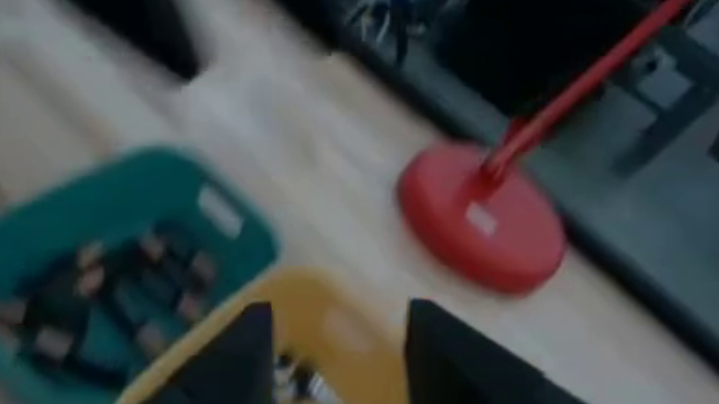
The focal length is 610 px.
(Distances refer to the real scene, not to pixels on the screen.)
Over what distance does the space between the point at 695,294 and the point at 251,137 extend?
7.682ft

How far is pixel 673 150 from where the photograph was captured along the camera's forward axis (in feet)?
10.415

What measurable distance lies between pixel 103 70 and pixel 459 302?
0.321m

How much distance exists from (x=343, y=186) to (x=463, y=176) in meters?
0.104

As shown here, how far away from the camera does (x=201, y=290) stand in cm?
34.6

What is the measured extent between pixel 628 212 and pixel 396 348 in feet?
8.127

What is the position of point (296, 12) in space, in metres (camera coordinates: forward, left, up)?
(0.167, 0.018, 0.052)

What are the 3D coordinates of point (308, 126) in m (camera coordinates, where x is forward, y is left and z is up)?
(0.521, 0.046, 0.064)

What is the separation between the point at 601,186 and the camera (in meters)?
2.631

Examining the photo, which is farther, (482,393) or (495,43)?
(495,43)

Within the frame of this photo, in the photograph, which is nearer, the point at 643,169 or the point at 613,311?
the point at 613,311

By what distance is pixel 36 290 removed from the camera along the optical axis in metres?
0.298

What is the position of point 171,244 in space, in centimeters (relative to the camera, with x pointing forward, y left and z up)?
(35.7, 11.4, -2.5)

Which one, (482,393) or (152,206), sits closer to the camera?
(482,393)

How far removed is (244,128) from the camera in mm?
480

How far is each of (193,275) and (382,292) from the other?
0.142 meters

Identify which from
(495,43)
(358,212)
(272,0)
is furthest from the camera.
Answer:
(495,43)

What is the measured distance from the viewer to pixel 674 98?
123.13 inches

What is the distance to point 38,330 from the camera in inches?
11.41

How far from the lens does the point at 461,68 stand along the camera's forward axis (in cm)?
266.1

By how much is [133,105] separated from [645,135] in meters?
3.116

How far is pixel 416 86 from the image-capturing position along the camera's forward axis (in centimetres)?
61.7

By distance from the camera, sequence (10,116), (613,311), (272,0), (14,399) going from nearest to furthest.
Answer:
(272,0) → (14,399) → (10,116) → (613,311)
